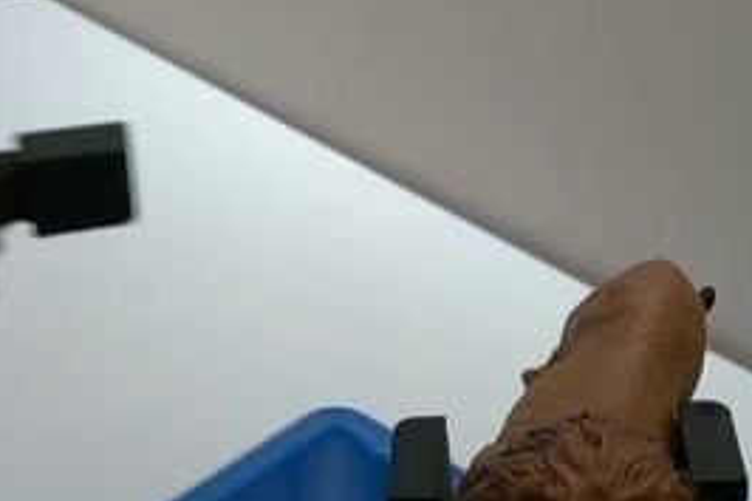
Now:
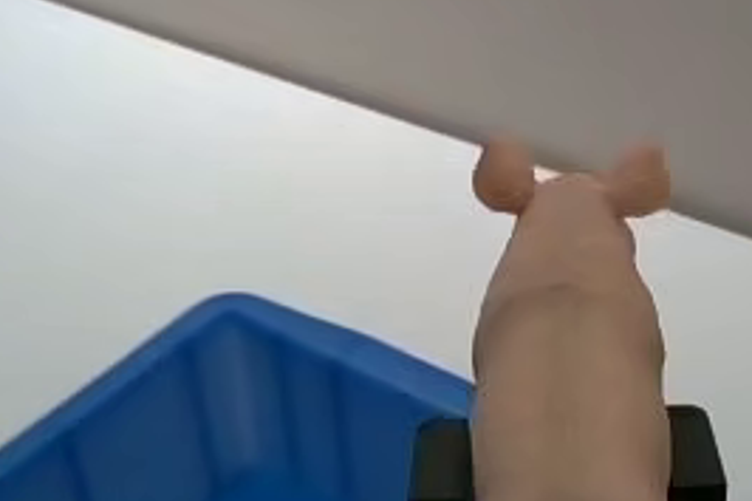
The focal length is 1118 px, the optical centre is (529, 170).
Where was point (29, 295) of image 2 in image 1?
[130, 359]
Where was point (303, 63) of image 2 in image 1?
[409, 163]
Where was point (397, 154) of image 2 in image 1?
[489, 269]
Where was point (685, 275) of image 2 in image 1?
out of view
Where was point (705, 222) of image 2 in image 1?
out of view
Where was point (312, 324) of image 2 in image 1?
hidden
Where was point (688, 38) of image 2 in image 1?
out of view
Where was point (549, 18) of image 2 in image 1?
[658, 165]
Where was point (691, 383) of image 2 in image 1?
out of view
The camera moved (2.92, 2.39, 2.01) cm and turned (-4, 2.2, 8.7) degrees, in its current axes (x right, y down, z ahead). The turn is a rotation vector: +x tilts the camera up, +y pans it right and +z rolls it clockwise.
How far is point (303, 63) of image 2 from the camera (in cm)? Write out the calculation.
Same point in image 1: (409, 163)
Lens distortion: small
Without the rotation = (409, 163) rotated by (4, -2.2, -8.7) degrees = (360, 107)
Shift in x = 360 - 303 = 57 px
Pixels from centre = 360 - 529 = -169 px
Depth = (focal length * move right - pixels from centre * move ahead) / shift = (1118 * 2.92 - (-169) * 2.01) / 57 = (3264.56 - (-339.69)) / 57 = 3604.25 / 57 = 63.2 cm
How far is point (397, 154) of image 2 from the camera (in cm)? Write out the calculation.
Same point in image 1: (489, 269)
Lens distortion: small
Without the rotation = (489, 269) rotated by (4, -2.2, -8.7) degrees = (456, 199)
Shift in x = 456 - 397 = 59 px
Pixels from centre = 456 - 529 = -73 px
Depth = (focal length * move right - pixels from centre * move ahead) / shift = (1118 * 2.92 - (-73) * 2.01) / 59 = (3264.56 - (-146.73)) / 59 = 3411.29 / 59 = 57.8 cm
